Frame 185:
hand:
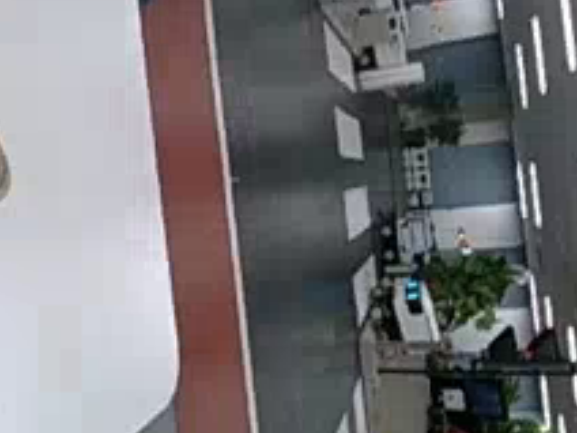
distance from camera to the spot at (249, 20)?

3.82m

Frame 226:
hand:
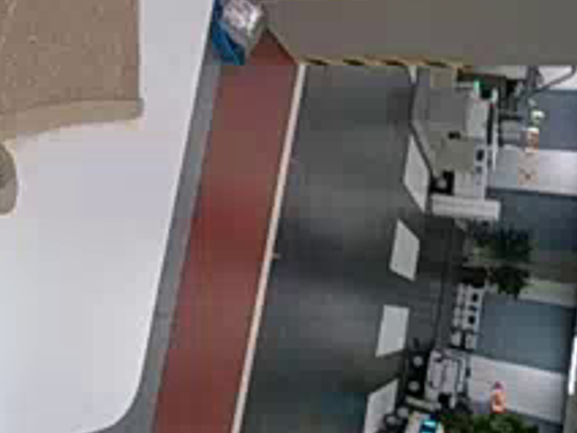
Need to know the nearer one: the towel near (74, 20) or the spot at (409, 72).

the towel near (74, 20)

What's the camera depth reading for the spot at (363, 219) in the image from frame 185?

7.71m

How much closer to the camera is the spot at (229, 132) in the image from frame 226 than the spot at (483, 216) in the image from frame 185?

11.19m

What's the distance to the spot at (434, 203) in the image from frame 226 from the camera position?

8.96m

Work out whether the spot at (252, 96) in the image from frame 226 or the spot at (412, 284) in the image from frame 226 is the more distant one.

the spot at (412, 284) in the image from frame 226

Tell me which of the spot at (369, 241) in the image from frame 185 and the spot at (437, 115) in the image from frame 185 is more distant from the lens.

the spot at (437, 115) in the image from frame 185

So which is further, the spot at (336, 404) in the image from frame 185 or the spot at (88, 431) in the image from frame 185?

the spot at (336, 404) in the image from frame 185

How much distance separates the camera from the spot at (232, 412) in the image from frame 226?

2.97m

